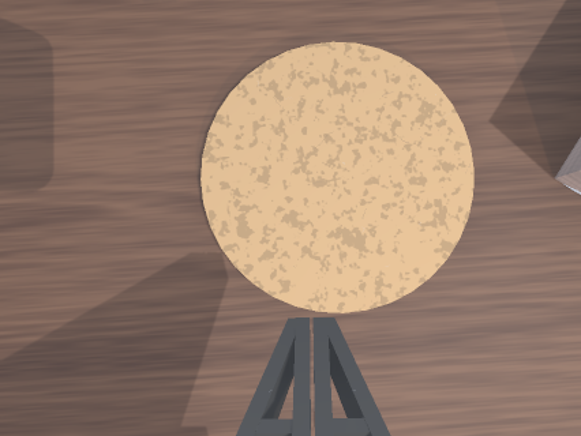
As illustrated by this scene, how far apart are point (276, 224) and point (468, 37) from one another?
3.96 inches

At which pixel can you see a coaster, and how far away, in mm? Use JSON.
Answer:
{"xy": [337, 177], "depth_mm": 203}

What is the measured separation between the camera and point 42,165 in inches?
8.24

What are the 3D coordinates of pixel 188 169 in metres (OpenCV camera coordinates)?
(-0.037, -0.018, 0.208)

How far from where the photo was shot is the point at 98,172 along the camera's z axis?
209 mm

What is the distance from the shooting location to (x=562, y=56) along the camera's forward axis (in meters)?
0.208

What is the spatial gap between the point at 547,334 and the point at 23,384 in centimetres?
18.8

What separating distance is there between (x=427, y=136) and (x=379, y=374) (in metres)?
0.087

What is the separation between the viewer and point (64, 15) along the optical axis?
0.213 metres

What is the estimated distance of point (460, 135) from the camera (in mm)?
203

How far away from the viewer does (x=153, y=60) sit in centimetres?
21.1

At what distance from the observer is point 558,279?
0.664ft

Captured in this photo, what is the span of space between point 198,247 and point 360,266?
0.193 feet

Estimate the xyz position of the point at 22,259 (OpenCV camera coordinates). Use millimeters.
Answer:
(-96, 15, 207)

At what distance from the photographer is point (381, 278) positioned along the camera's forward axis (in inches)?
7.86
